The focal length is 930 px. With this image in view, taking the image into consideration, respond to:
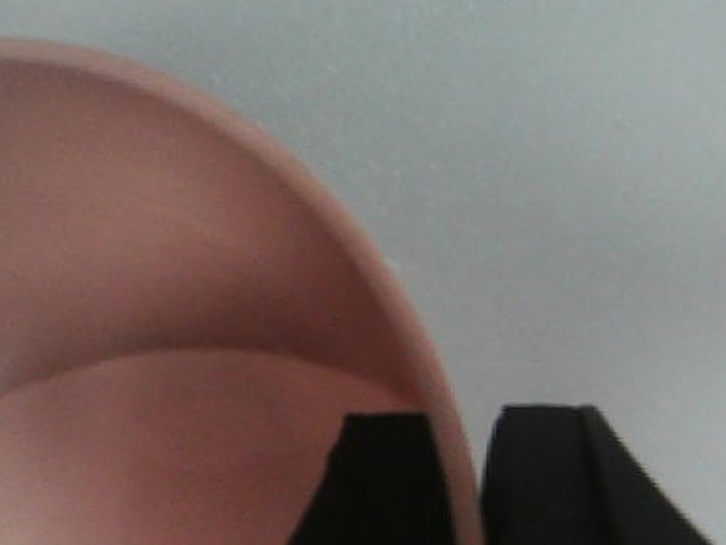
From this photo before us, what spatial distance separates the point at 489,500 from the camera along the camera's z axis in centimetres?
9.4

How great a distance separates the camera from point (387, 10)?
0.250m

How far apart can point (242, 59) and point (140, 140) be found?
12.7 cm

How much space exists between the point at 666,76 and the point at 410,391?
0.367 ft

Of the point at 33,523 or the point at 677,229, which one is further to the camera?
the point at 677,229

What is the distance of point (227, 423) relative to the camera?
0.161 meters

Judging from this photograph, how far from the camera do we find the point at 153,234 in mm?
150

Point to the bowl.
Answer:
(100,423)

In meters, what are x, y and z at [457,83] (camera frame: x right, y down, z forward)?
(0.025, -0.050, 0.243)

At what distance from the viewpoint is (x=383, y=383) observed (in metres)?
0.162

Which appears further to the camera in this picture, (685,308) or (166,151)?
(685,308)

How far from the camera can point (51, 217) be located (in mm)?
146

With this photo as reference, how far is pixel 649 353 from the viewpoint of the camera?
0.226m

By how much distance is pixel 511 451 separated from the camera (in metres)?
0.101

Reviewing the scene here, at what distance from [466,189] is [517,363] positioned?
1.83 inches

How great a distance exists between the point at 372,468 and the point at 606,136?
0.158 m

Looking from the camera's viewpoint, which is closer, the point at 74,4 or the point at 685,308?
the point at 685,308

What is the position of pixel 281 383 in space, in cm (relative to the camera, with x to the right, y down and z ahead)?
(-1.4, 1.9, 16.0)
